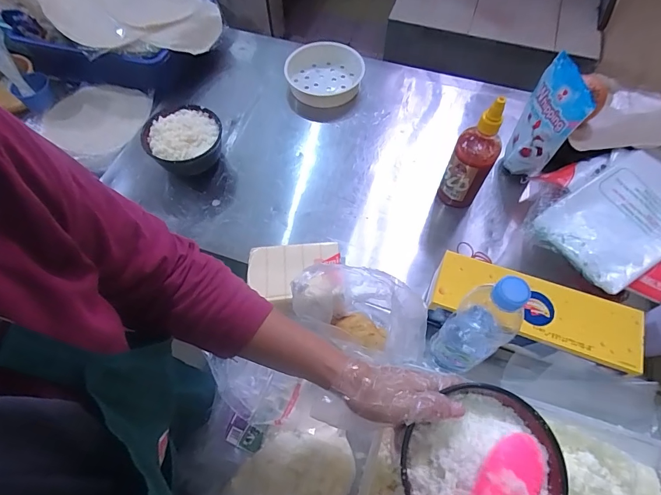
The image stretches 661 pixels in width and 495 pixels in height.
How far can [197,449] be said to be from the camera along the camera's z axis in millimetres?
486

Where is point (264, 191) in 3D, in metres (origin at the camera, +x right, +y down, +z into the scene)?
(-0.125, -0.108, 0.741)

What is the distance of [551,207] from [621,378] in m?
0.266

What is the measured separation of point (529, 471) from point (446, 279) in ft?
0.919

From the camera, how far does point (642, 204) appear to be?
62.0 cm

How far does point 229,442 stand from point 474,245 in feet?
1.626

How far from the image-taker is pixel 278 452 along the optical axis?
1.607ft

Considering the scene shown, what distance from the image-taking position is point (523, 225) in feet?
2.107

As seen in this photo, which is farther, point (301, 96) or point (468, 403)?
point (301, 96)

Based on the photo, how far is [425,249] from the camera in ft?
2.205

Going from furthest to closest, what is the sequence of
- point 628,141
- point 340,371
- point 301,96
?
point 301,96 → point 628,141 → point 340,371

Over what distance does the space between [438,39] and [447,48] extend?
47 millimetres

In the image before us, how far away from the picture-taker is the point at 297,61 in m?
0.888

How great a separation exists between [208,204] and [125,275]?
16.11 inches

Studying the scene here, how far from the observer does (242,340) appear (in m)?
0.401

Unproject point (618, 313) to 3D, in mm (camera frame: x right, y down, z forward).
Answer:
(399, 92, 536)

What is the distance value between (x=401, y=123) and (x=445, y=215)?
246 millimetres

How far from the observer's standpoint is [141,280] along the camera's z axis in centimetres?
34.8

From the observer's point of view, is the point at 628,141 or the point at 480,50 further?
the point at 480,50

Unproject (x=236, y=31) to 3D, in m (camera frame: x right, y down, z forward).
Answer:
(-0.239, -0.551, 0.988)

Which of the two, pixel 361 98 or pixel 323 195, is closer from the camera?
pixel 323 195

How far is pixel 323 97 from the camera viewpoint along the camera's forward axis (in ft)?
2.724

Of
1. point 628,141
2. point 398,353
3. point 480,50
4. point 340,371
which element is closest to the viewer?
point 340,371
